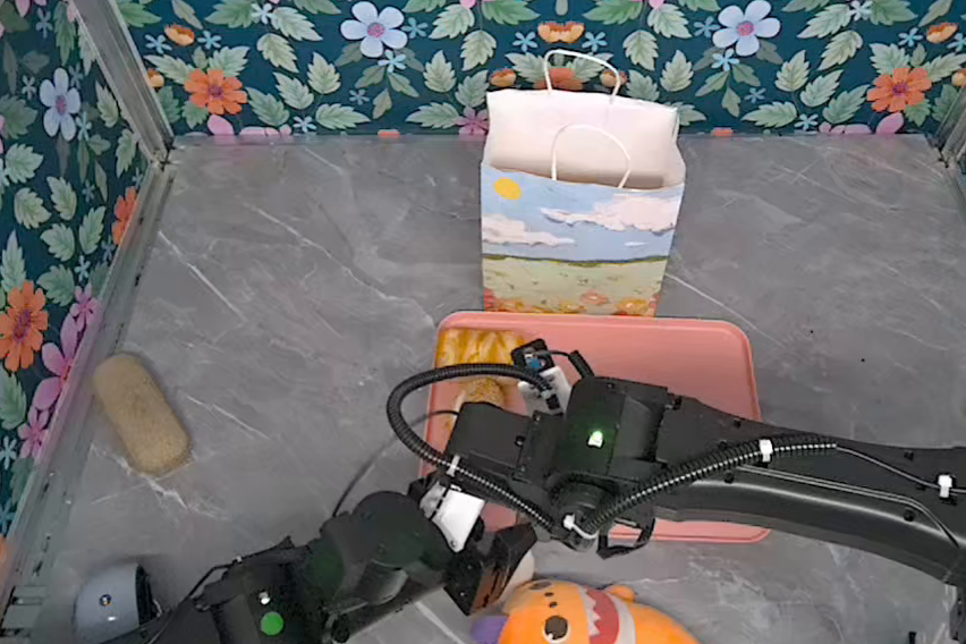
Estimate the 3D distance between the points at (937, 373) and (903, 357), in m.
0.040
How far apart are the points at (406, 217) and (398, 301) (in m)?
0.137
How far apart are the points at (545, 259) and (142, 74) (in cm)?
66.3
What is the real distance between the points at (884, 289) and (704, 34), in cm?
40.9
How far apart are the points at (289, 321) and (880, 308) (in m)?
0.748
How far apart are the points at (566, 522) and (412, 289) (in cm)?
61.1
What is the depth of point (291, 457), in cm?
93.1
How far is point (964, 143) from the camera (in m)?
1.246
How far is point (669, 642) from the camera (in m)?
0.765
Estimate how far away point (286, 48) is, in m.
1.142
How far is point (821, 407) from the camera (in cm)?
96.7
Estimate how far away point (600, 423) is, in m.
0.500
